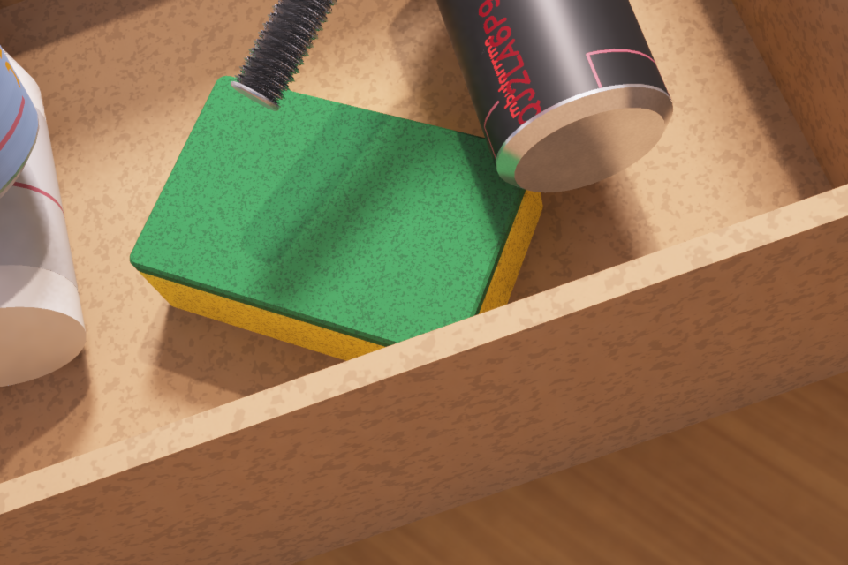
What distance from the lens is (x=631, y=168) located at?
15.51 inches

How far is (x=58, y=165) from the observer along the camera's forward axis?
43.5 cm

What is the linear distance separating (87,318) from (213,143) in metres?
0.08

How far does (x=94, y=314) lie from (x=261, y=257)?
80 mm

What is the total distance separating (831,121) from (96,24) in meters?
0.28

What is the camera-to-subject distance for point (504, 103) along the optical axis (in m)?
0.32

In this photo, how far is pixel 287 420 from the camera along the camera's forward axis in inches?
10.14

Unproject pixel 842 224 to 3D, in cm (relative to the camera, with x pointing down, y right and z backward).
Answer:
(-1.3, 9.0, -25.3)

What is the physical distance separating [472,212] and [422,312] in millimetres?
36

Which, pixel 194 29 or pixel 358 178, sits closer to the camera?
pixel 358 178

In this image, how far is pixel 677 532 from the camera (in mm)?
347

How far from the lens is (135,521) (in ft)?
0.94

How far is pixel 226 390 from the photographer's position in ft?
1.27

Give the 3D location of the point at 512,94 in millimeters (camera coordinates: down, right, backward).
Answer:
(-51, 24, -320)

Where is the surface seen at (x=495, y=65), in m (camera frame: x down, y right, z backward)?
(-0.060, 0.020, -0.325)

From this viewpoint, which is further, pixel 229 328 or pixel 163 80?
pixel 163 80

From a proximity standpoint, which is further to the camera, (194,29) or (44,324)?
(194,29)

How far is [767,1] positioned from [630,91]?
0.09 meters

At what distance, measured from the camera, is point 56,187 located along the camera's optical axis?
1.315ft

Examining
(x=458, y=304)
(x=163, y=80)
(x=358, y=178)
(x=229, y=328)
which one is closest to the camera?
(x=458, y=304)

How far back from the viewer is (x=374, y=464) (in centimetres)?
30.2

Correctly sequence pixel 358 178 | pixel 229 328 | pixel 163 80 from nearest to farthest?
pixel 358 178 → pixel 229 328 → pixel 163 80

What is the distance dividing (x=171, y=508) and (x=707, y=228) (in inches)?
7.67
